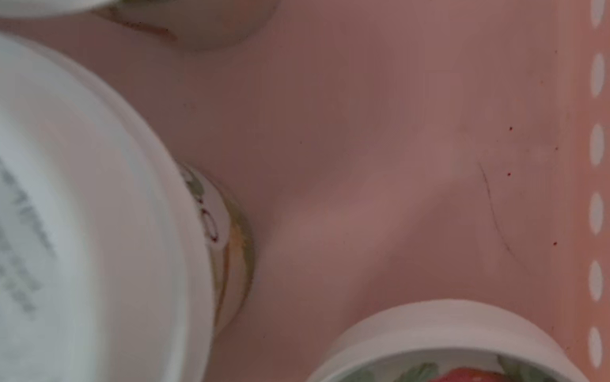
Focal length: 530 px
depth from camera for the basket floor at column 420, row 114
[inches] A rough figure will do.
about 6 inches
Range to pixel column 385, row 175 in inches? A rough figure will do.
about 6 inches
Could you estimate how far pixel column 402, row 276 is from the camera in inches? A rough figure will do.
about 6 inches
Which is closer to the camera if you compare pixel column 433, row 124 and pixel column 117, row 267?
pixel column 117, row 267
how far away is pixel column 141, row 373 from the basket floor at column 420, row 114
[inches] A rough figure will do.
about 4 inches
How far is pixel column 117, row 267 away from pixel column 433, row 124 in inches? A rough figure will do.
about 4 inches
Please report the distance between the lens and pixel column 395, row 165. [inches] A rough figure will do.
about 6 inches
